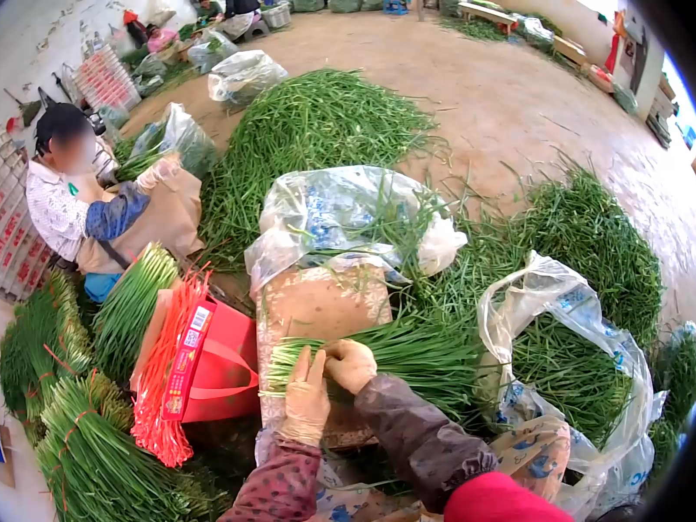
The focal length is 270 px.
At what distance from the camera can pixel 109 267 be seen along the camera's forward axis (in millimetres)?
687

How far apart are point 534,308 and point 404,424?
1.352 ft

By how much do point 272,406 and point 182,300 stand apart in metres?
0.31

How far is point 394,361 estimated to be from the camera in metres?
0.48

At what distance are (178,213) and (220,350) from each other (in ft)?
2.22

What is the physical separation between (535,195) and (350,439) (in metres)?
1.23

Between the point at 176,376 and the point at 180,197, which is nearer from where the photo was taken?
the point at 176,376

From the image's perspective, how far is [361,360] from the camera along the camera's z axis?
1.405 feet

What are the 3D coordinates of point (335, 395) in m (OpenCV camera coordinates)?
(-0.020, 0.279, 0.506)

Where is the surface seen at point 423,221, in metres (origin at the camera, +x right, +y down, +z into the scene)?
(0.218, -0.113, 0.741)

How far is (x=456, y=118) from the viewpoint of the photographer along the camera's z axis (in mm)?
1256

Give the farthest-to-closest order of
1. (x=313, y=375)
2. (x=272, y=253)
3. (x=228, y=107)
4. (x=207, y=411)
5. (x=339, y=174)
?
(x=228, y=107) → (x=339, y=174) → (x=272, y=253) → (x=207, y=411) → (x=313, y=375)

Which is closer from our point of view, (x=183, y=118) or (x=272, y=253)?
(x=272, y=253)

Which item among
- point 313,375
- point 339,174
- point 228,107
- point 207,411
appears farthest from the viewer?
point 228,107

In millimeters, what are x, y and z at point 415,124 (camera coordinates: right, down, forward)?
(366, -702, 1229)

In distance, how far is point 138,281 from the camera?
0.60 metres

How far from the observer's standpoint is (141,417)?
353mm

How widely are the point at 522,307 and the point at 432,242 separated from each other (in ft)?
0.96

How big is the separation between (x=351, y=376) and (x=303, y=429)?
0.12 m

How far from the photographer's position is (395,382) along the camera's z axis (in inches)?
15.85

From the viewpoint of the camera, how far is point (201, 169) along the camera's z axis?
1.22m

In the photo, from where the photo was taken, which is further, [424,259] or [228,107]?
[228,107]

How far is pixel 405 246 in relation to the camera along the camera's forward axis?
73.0 centimetres
